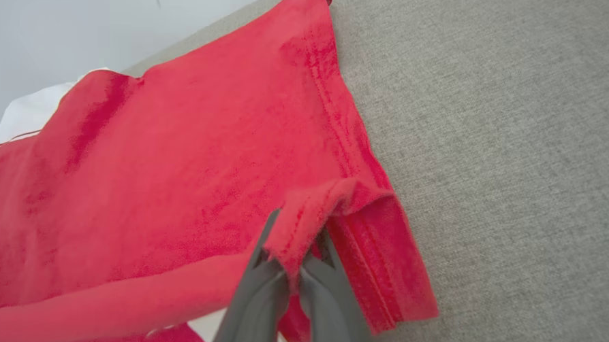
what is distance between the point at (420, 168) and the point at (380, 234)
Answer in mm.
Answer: approximately 38 millimeters
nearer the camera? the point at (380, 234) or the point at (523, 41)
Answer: the point at (380, 234)
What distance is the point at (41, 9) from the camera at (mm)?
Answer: approximately 488 millimeters
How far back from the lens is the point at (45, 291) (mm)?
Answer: approximately 190 millimeters
